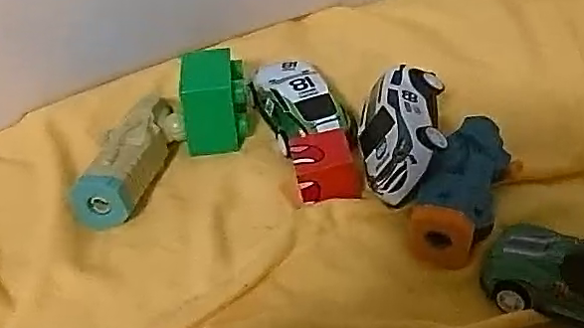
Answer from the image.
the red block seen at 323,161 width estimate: 2 cm
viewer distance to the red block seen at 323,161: 25 cm
